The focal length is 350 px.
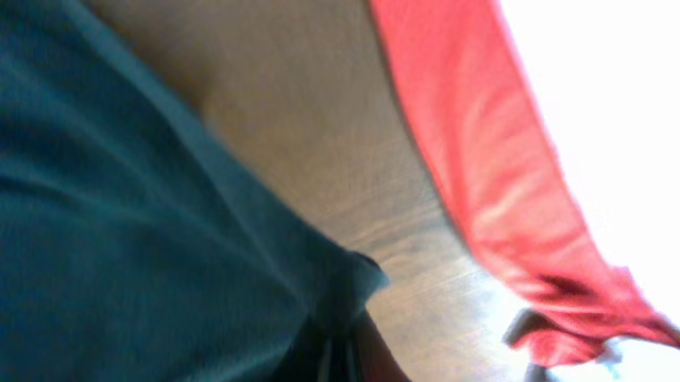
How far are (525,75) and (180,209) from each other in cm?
21.3

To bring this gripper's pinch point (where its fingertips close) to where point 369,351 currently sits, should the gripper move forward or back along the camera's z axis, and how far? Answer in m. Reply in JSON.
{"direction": "back", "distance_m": 0.031}

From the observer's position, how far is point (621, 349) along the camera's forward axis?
191 millimetres

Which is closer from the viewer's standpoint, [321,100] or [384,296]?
[321,100]

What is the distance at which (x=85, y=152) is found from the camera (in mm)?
203

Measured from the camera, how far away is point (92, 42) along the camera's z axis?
201mm

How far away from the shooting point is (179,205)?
20.4 centimetres

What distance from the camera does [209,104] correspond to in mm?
213

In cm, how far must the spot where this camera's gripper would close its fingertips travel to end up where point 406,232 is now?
13.0

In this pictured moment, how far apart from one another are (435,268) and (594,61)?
5.71 inches

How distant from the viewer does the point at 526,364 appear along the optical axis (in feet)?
0.75

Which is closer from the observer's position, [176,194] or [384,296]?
[176,194]

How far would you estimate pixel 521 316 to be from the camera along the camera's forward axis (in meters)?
0.22

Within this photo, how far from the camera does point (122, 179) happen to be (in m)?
0.20

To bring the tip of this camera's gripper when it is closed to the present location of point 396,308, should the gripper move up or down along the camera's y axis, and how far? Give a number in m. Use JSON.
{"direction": "down", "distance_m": 0.043}

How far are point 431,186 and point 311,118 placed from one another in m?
0.08

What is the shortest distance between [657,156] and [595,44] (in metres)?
0.07

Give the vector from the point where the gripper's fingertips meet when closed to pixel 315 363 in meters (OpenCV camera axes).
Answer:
(-0.004, -0.005, -0.035)

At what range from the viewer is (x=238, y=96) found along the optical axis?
0.690 feet

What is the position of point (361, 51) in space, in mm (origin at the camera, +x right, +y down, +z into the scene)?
(14, -80, 199)

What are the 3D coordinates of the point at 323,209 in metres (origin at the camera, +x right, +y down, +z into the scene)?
(-0.008, 0.012, 0.219)

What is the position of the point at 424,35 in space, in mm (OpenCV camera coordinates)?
(49, -86, 192)

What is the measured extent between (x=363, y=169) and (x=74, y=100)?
0.17 m

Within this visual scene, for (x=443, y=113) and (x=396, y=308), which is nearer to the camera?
(x=443, y=113)

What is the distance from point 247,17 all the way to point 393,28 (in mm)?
86
